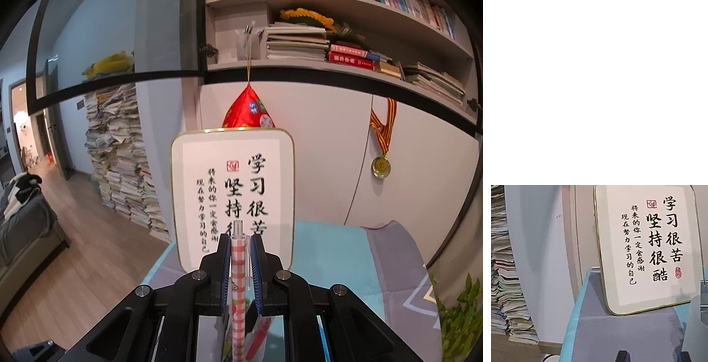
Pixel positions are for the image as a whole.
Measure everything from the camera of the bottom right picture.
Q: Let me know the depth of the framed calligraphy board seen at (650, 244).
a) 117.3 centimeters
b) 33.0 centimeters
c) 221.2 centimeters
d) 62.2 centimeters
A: b) 33.0 centimeters
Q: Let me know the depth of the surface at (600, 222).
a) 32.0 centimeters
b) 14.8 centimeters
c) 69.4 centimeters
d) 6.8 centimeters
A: a) 32.0 centimeters
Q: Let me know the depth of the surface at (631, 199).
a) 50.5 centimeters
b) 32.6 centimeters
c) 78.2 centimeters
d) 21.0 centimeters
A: b) 32.6 centimeters
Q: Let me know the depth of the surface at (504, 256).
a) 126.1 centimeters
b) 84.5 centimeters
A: b) 84.5 centimeters
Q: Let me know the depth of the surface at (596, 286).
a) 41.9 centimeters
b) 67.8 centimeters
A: a) 41.9 centimeters
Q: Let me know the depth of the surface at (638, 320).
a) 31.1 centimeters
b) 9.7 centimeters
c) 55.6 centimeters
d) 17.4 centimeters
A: a) 31.1 centimeters
